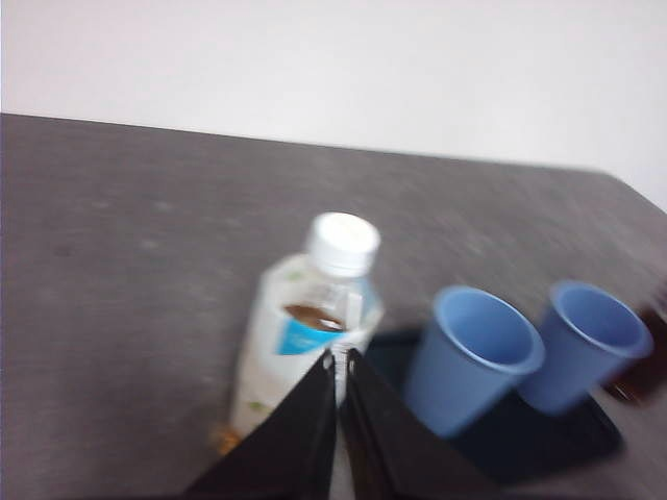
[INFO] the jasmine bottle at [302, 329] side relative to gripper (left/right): left
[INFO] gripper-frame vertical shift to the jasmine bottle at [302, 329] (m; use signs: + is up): -0.042
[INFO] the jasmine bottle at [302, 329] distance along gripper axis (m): 0.090
